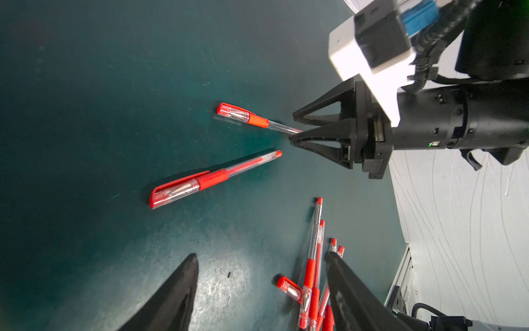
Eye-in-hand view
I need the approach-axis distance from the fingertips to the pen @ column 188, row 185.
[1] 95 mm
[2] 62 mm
[2]
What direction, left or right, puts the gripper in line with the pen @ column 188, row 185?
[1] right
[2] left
[2]
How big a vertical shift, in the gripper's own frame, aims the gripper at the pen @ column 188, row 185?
Up by 4 mm.
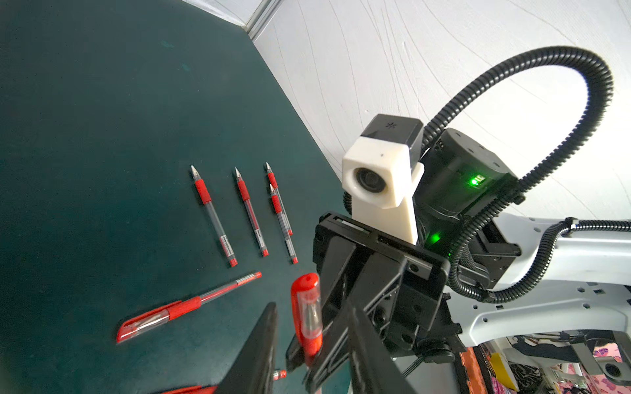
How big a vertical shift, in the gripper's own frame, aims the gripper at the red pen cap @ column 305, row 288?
Up by 20 mm.
